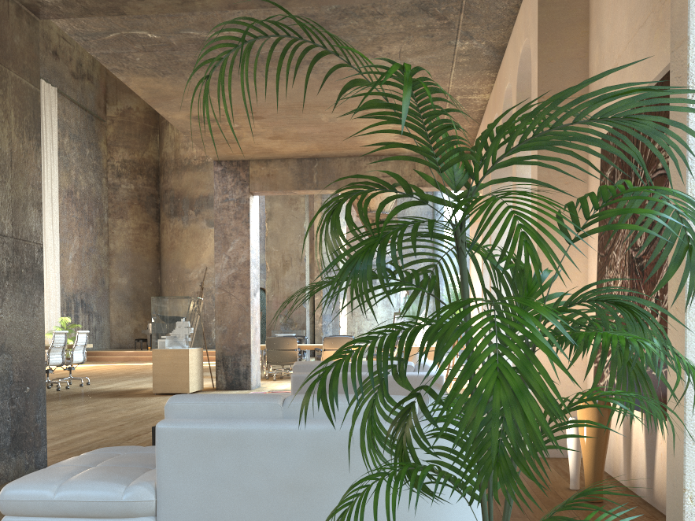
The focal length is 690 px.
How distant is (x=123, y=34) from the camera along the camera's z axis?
6968 mm

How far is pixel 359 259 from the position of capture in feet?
6.04

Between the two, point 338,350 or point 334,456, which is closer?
point 338,350

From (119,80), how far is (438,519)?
27.0 m

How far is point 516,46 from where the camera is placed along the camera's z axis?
6.66 meters

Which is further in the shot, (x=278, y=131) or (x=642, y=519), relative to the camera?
(x=278, y=131)

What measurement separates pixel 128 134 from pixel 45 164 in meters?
5.70

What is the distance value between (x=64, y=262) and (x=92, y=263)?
2.02m

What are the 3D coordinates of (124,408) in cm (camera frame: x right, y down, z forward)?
(-291, 192, 886)

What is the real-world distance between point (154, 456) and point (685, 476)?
94.4 inches

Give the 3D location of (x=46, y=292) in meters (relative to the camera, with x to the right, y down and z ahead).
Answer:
(-9.19, 0.98, 21.18)

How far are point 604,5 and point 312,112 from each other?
479 centimetres

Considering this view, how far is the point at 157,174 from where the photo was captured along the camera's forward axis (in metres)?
27.9

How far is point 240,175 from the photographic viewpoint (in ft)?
38.8

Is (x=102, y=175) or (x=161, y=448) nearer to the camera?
(x=161, y=448)

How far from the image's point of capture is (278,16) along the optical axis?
6628mm

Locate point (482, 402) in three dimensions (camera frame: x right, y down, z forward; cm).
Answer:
(27, 28, 135)

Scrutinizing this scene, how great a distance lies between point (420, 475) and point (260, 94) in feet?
25.0

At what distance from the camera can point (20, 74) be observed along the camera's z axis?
4.98 metres

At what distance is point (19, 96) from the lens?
4.94 m

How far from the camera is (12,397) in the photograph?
4.57m

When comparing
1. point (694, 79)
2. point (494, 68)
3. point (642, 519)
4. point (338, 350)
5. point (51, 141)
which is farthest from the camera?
point (51, 141)

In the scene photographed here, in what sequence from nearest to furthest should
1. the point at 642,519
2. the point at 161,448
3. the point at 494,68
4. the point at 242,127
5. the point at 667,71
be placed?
the point at 161,448 → the point at 642,519 → the point at 667,71 → the point at 494,68 → the point at 242,127
